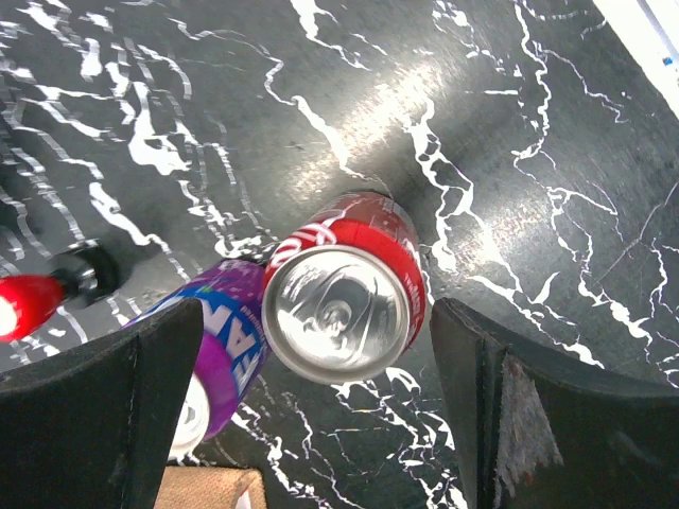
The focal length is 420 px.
The upright red can near (345, 302) is how far from the camera?
(A) 15 cm
(B) 7 cm
A

The purple can near (218, 339) is how far from the camera?
(A) 12 cm
(B) 18 cm
B

The spot at (416, 461) is how far from the camera?
(A) 16 cm
(B) 30 cm
B

The spot at (363, 258) is how far from the camera?
(A) 1 cm
(B) 3 cm
(C) 7 cm
(D) 14 cm
D

The spot at (139, 224) is how far from the camera?
(A) 28 cm
(B) 15 cm
A

